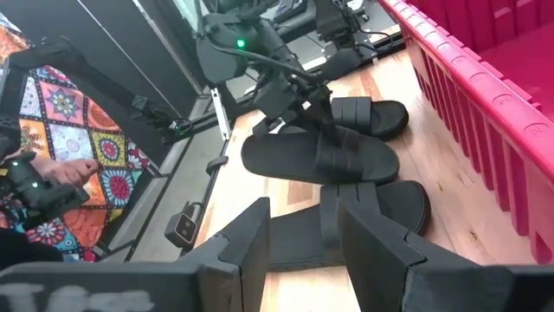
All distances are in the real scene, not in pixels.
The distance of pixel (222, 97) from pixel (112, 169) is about 73.7 inches.
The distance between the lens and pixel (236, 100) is 33.8 inches.
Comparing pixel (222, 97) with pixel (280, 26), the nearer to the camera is pixel (222, 97).
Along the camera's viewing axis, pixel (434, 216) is 13.5 inches out.
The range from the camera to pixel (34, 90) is 75.1 inches.
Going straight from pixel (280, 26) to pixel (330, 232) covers 40.4 inches.
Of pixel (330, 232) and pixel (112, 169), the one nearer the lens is pixel (330, 232).
